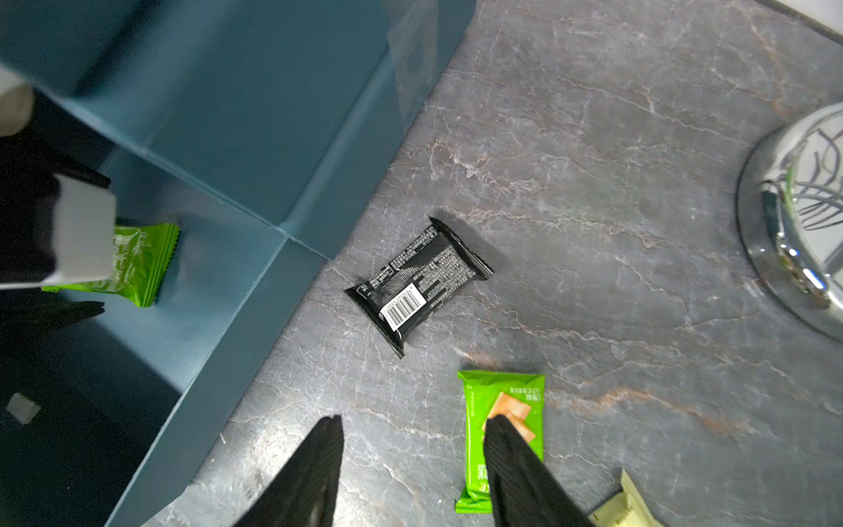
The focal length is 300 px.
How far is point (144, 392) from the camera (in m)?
0.192
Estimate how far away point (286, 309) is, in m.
0.186
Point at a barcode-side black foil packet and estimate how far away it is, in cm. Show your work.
Pixel: (408, 290)
Opposite edges: (374, 323), (465, 245)
Size in pixels = √((465 - 374)² + (323 - 245)²) = 120 px
True size ≈ 7.3 cm
Distance from the camera = focal length · true size / size in pixels = 300 · 7.3 / 120 = 18.2 cm
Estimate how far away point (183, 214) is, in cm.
20.9
